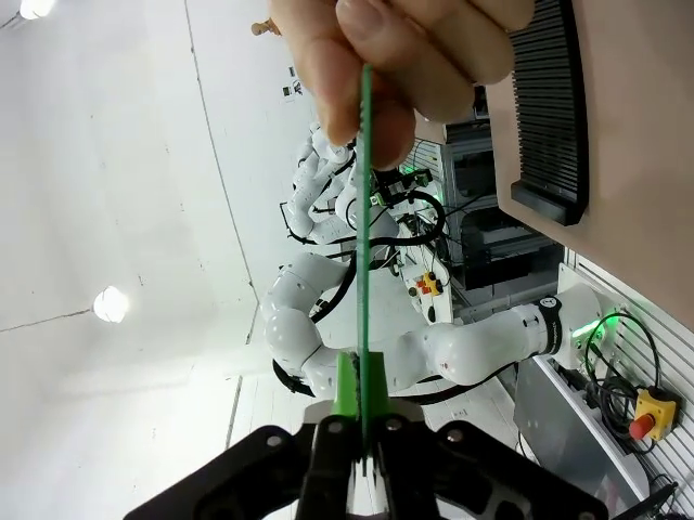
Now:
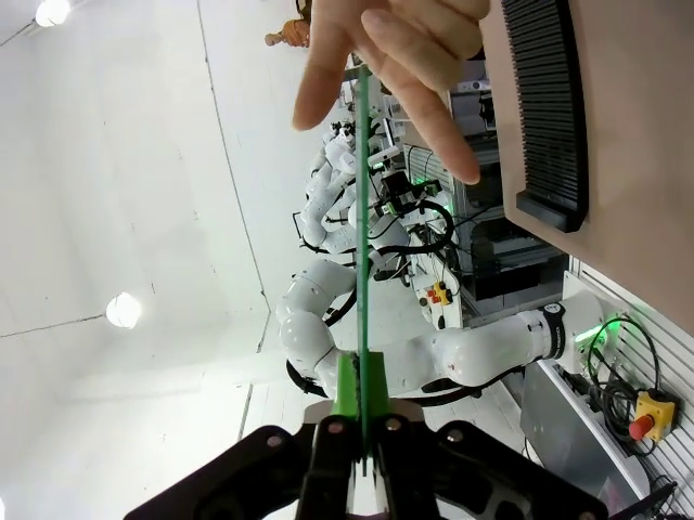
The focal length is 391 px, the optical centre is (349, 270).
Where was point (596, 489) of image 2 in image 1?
[594, 486]
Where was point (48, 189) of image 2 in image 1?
[34, 183]
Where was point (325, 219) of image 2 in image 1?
[312, 209]
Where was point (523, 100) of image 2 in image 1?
[518, 86]
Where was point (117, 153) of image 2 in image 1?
[103, 145]
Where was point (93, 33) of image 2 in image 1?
[78, 25]
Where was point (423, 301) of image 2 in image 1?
[412, 291]
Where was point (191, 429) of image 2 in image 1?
[181, 424]
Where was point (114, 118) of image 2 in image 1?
[99, 110]
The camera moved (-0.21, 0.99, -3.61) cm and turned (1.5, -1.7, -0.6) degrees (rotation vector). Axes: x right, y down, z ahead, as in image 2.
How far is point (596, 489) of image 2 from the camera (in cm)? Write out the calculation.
Same point in image 1: (594, 486)
Lens distortion: too large to triangulate
Depth ≈ 69.7 cm
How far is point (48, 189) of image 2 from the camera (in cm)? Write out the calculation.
Same point in image 1: (34, 183)
Lens distortion: too large to triangulate
Depth ≈ 432.8 cm
